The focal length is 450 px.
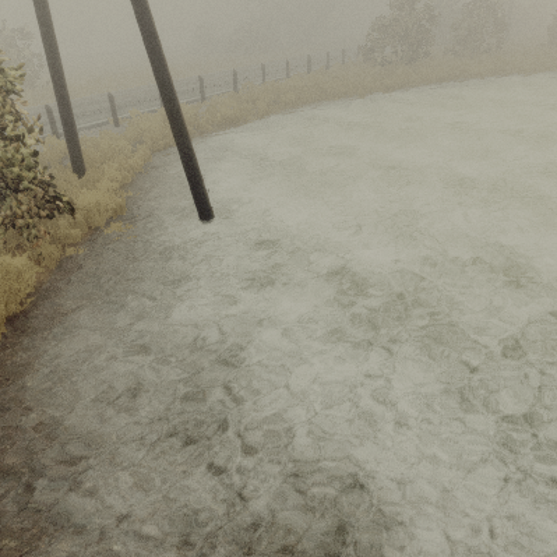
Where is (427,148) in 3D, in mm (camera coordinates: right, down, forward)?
(3995, -3399, 13198)

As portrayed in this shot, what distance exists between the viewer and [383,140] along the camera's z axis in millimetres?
14232

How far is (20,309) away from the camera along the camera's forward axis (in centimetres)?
547

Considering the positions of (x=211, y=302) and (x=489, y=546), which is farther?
(x=211, y=302)

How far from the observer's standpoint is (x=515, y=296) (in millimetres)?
6081

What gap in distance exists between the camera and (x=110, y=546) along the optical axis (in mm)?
2827

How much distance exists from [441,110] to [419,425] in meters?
16.7

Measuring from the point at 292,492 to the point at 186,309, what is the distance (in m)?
3.03

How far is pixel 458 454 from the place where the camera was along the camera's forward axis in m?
3.70

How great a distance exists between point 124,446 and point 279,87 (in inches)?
762

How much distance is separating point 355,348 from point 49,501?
336 centimetres

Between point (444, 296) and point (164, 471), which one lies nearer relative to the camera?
point (164, 471)

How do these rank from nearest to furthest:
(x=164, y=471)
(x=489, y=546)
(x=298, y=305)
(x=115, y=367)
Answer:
(x=489, y=546), (x=164, y=471), (x=115, y=367), (x=298, y=305)

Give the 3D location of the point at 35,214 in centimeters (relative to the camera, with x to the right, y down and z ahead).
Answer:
(-371, -95, 672)

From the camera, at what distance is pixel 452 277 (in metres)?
6.57

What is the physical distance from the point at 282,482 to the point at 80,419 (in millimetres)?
1999

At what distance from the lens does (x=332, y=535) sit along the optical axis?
2990 mm

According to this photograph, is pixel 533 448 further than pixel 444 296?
No

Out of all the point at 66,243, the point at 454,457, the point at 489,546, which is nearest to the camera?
the point at 489,546

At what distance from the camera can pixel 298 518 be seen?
309 cm

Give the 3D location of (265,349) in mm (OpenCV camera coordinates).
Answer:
(-152, 823, 4970)

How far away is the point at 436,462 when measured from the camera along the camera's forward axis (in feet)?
11.9

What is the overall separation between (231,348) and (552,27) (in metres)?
34.8
